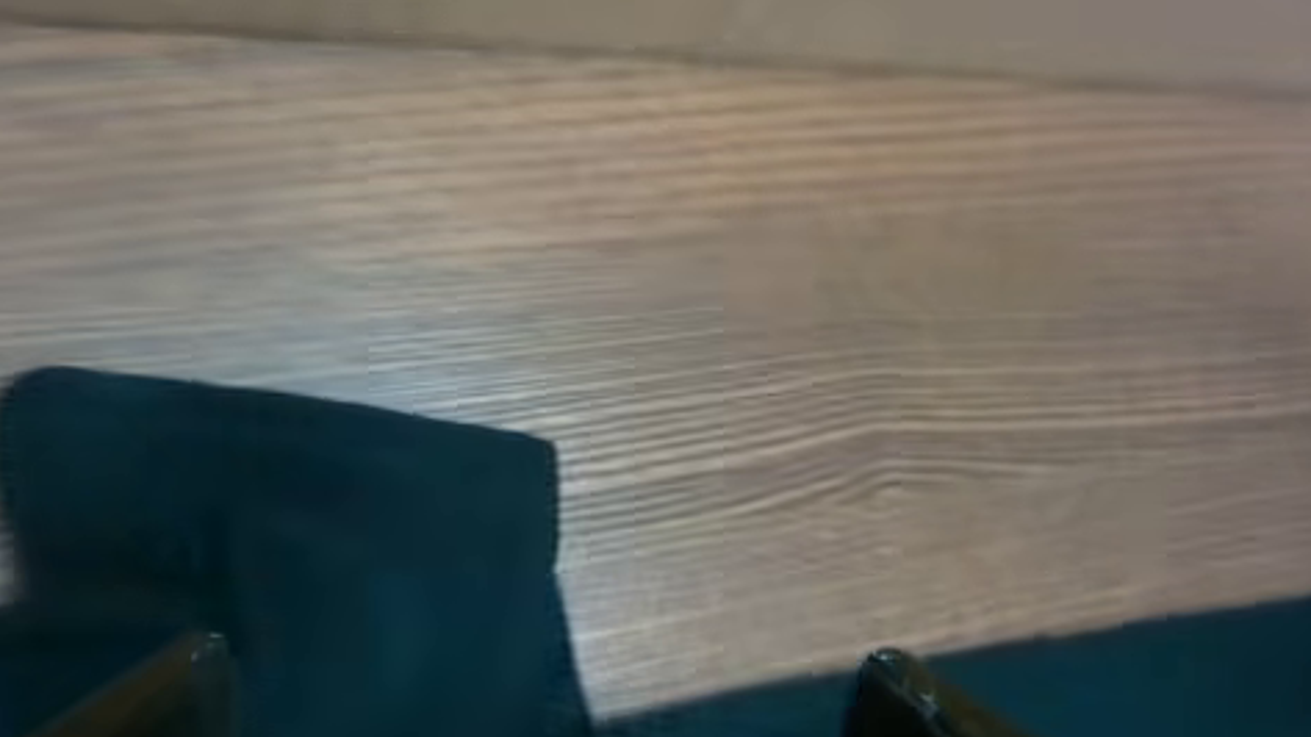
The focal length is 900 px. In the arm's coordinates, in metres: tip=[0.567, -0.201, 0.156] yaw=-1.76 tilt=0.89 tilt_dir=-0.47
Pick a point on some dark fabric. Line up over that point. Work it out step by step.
Dark fabric: pixel (320, 527)
Spot straight below the gripper: (351, 710)
Gap right in the picture ≈ -0.013 m
Gap up in the picture ≈ 0.044 m
Picture right, in the arm's axes = (cos(yaw), sin(yaw)) = (cos(-1.76), sin(-1.76)) = (-0.188, -0.982)
Picture up, in the arm's axes = (-sin(yaw), cos(yaw)) = (0.982, -0.188)
Move = gap right * picture right + gap up * picture up = -0.013 * (-0.188, -0.982) + 0.044 * (0.982, -0.188) = (0.046, 0.004) m
New position = tip + move = (0.567, -0.201) + (0.046, 0.004) = (0.613, -0.197) m
Length of the move = sqrt(0.046^2 + 0.004^2) = 0.046 m
Already lined up (within 0.02 m)? 0.046 >= 0.02, so no
